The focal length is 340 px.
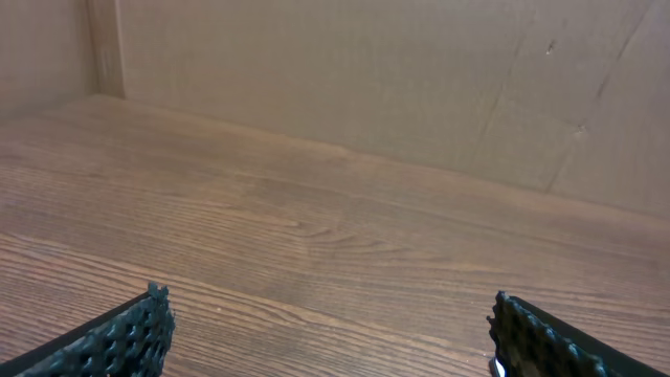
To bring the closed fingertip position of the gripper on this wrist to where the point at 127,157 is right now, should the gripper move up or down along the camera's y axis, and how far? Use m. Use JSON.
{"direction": "up", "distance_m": 0.078}

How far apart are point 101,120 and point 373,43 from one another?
46.4 cm

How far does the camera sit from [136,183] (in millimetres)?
424

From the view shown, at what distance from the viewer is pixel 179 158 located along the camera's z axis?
0.496 metres

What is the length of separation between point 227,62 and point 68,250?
399 millimetres

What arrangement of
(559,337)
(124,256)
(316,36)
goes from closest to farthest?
(559,337) → (124,256) → (316,36)

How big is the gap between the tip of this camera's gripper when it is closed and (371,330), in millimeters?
222

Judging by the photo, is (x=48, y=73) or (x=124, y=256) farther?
(x=48, y=73)

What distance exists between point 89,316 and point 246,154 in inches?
12.67

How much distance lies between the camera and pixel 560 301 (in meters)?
0.366

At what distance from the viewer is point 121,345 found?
0.245 ft

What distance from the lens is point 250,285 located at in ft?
1.038

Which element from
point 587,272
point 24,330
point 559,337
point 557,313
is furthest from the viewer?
point 587,272

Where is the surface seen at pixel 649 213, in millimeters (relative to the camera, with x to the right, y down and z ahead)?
(554, 42, 594)

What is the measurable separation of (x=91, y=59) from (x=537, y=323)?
32.07 inches

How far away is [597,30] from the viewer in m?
0.487

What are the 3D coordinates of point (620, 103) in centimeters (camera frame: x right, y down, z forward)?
(44.3, -13.4, 52.5)

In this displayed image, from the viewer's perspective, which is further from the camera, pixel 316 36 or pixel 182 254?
pixel 316 36

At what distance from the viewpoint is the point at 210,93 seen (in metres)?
0.624

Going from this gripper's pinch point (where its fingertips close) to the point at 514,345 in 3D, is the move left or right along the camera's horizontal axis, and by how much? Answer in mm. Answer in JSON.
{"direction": "right", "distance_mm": 47}

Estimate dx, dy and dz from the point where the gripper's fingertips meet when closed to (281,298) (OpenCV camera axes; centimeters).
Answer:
(-4.9, 6.6, 21.4)

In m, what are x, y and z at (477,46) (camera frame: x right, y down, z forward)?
(0.218, -0.219, 0.520)

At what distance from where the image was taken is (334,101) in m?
0.593

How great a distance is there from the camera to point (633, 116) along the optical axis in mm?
530

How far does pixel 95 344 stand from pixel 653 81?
70.8cm

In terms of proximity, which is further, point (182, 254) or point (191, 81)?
point (191, 81)

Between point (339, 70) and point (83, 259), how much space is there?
44.0cm
